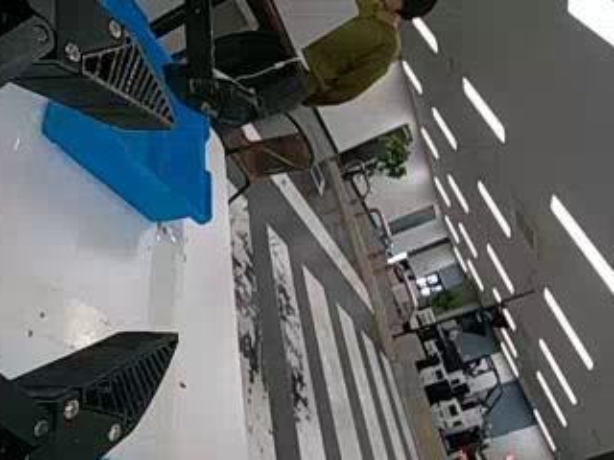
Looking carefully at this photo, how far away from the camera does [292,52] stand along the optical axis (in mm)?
1385

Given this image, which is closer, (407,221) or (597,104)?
(597,104)

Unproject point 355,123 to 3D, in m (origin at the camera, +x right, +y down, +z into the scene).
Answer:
(0.980, -2.128, 8.267)

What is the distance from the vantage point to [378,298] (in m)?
7.226

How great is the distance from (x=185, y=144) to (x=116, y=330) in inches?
13.57

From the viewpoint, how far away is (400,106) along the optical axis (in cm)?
804.8

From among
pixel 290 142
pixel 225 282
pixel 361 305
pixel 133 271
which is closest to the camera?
pixel 133 271

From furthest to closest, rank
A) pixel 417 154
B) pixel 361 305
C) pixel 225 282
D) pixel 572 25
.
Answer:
pixel 417 154
pixel 361 305
pixel 572 25
pixel 225 282

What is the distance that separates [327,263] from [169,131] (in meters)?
4.556

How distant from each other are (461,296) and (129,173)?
857.3cm

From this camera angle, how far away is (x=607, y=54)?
9.109 feet

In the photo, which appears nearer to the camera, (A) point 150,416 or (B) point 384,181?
(A) point 150,416

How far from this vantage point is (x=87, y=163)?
0.485 meters

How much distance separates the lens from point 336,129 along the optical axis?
8.326 meters

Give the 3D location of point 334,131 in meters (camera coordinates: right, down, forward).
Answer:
(0.563, -1.984, 8.327)

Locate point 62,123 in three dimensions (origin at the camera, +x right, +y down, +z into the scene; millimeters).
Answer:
(-257, -113, 446)

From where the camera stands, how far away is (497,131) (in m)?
5.307

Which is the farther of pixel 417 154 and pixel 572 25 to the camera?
pixel 417 154

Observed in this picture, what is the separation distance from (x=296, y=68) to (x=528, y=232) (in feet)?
17.149

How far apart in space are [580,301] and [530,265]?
4.354 feet

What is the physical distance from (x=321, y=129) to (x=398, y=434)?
5.641m

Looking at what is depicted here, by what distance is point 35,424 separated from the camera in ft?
0.419

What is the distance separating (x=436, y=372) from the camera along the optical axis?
8.790 meters
